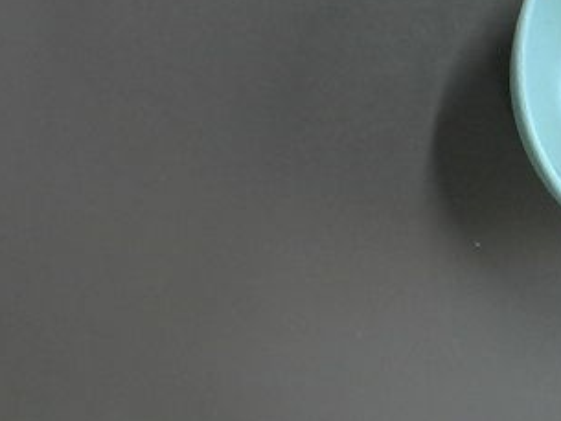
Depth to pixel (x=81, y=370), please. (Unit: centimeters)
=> That's 32 cm.
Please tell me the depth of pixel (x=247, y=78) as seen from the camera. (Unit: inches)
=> 13 in, roughly.
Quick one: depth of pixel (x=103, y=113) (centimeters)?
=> Pixel (x=103, y=113) sits about 32 cm away.
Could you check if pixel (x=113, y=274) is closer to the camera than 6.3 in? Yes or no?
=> no
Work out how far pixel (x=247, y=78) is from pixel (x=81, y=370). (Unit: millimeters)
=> Best guess: 125 mm.
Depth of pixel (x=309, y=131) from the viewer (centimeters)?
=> I'd say 32 cm.
